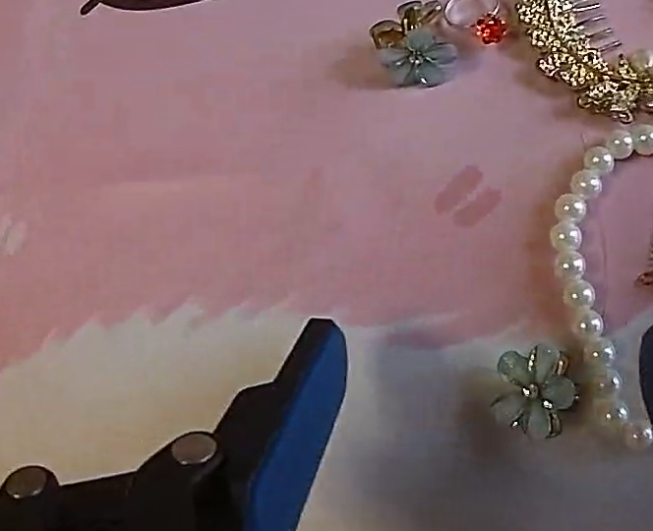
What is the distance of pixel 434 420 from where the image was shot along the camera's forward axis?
0.453 feet

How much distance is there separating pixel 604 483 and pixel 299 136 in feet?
0.386

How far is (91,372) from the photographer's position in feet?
0.533

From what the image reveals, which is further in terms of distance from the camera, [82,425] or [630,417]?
[82,425]

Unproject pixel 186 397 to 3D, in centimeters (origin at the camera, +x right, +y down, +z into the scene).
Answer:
(-3.8, 3.5, 15.4)

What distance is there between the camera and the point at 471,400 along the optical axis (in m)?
0.137

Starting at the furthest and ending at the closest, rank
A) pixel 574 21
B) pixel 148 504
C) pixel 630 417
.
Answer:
pixel 574 21 > pixel 630 417 > pixel 148 504

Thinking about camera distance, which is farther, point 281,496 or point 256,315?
point 256,315

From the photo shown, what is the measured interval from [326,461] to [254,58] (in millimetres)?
113

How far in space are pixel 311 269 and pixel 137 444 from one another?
0.069 m

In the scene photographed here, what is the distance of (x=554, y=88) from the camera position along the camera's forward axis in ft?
0.484

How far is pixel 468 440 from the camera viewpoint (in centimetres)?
13.5

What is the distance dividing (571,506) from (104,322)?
0.130 m

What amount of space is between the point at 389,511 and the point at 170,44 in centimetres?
14.9

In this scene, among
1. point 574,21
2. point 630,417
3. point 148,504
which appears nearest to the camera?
point 148,504

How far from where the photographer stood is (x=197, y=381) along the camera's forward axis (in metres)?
0.154

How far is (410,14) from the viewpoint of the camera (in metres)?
0.144

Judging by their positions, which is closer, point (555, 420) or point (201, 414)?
point (555, 420)

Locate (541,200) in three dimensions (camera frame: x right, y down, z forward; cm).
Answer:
(5.3, -1.6, 14.3)

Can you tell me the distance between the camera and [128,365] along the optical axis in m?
0.160

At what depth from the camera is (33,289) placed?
0.173m

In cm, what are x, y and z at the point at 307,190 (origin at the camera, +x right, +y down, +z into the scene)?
(-0.5, -1.9, 15.8)

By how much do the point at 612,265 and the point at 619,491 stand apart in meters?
0.056
